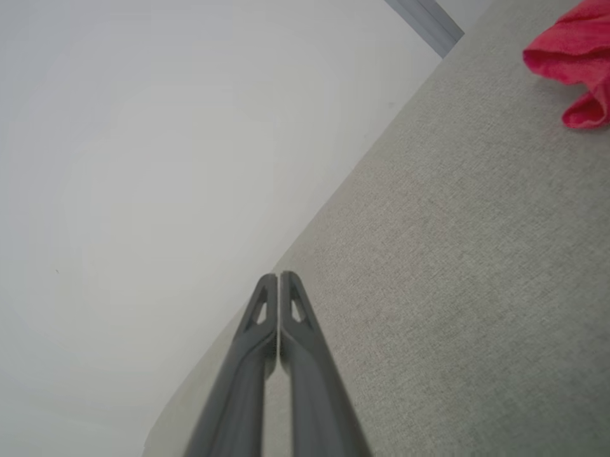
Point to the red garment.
(603, 51)
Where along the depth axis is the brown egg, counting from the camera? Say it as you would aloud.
not visible
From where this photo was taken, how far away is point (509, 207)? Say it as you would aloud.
eight inches
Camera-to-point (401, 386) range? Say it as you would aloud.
eight inches
